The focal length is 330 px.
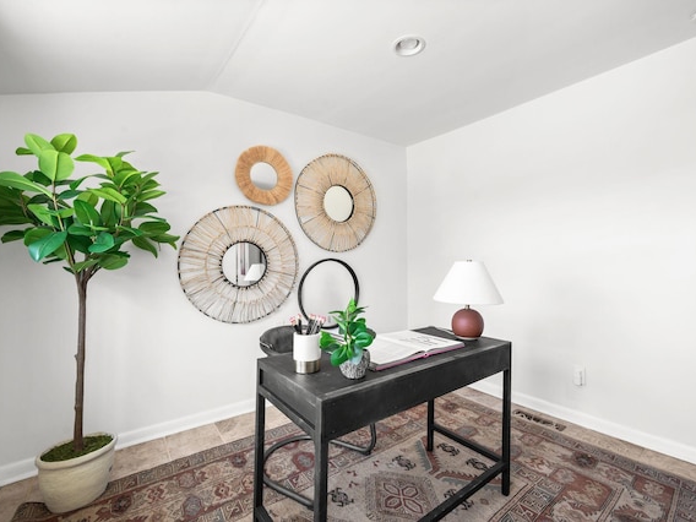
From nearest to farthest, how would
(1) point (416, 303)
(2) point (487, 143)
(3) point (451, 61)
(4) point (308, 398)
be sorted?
(4) point (308, 398) < (3) point (451, 61) < (2) point (487, 143) < (1) point (416, 303)

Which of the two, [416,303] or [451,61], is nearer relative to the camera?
[451,61]

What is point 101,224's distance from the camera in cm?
167

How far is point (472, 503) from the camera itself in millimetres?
1619

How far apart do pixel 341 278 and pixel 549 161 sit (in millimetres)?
2046

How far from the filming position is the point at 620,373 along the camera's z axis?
7.23 feet

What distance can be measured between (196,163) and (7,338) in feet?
4.97

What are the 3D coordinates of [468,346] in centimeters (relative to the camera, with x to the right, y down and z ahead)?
(64, 45, 172)

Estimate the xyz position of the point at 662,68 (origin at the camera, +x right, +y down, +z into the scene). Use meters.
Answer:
(1.99, -1.22, 2.02)

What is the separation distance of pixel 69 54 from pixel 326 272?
2202 mm

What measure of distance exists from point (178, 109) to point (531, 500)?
324cm

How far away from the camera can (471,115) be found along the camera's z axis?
294cm

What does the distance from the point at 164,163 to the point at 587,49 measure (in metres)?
2.87

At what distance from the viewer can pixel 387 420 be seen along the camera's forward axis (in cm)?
246

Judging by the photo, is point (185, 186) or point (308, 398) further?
point (185, 186)

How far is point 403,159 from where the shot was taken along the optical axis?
12.4 ft

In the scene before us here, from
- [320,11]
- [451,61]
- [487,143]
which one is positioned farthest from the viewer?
[487,143]

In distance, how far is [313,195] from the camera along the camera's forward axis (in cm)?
302

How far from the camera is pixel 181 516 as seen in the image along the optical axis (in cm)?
157

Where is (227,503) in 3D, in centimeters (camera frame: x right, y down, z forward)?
(-60, 121, 165)

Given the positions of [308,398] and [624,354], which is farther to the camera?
[624,354]

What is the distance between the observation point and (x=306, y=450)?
210cm

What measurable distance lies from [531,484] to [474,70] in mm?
2560
